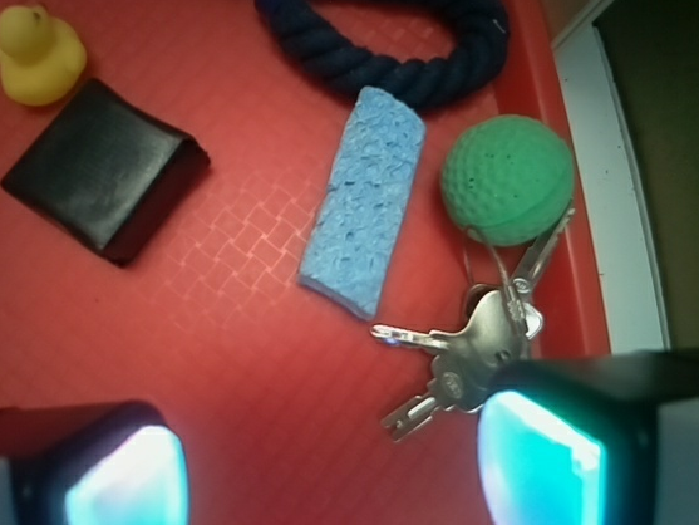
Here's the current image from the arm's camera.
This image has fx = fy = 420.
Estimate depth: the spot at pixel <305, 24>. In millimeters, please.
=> 140
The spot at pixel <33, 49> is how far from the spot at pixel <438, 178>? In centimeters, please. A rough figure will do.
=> 15
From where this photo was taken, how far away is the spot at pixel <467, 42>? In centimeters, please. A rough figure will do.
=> 15
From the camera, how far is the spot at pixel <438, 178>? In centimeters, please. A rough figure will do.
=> 15
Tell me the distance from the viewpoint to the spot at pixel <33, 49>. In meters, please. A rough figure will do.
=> 0.13
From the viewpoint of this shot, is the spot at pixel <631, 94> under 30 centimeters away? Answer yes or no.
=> Yes
